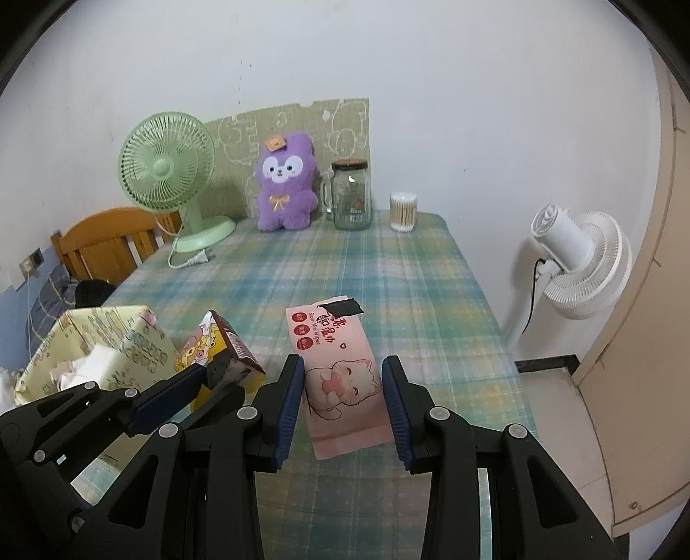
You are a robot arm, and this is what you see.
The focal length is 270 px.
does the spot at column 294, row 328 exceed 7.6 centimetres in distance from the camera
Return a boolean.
true
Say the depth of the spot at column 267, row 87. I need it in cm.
45.2 centimetres
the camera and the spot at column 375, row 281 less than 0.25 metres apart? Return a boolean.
false
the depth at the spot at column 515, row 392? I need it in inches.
8.6 inches
